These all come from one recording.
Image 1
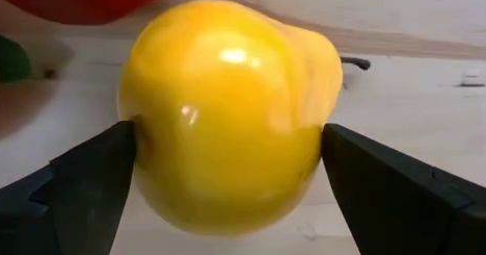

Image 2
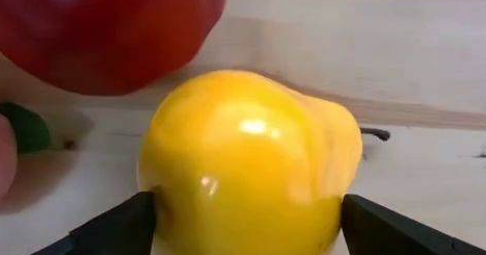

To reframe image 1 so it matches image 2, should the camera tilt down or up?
Up.
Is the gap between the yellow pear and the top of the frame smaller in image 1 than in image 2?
Yes.
